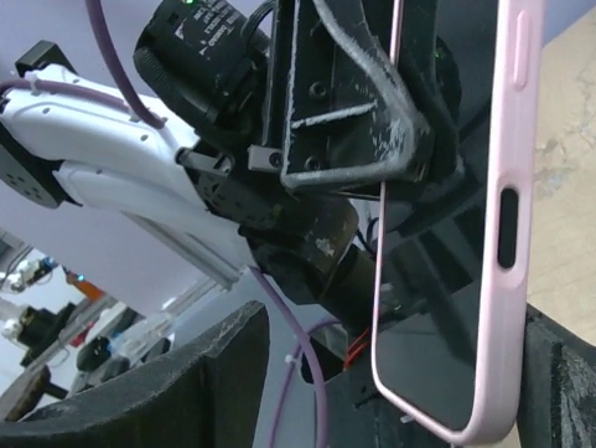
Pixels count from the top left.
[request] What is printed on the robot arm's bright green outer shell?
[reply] The arm's shell is white, not green.
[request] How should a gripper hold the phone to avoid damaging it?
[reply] Gently by its edges, without pressing on the screen.
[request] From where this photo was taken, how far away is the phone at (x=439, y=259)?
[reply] roughly 0.140m
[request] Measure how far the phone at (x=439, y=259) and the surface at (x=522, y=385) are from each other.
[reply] roughly 0.039m
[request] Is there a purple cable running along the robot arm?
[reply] Yes, a purple cable runs along the arm.
